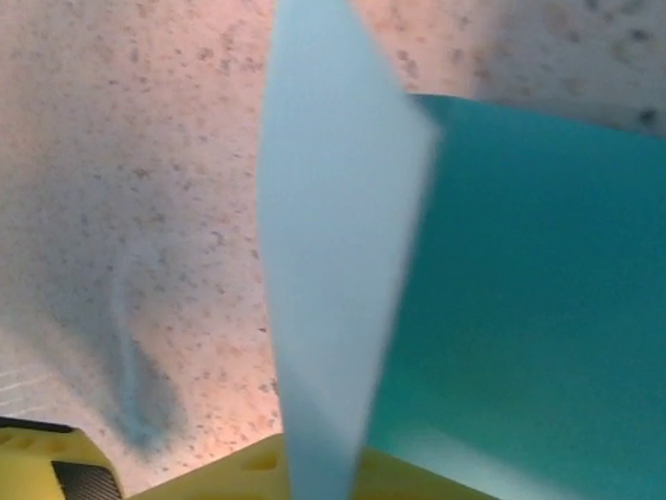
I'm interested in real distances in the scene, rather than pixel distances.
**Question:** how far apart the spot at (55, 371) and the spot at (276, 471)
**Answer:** Approximately 10.9 in.

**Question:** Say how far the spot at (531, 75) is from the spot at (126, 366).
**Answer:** roughly 7.7 in

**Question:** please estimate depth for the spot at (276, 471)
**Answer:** Roughly 2.9 in.

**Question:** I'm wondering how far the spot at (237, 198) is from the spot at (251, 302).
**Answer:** 1.1 in or so.

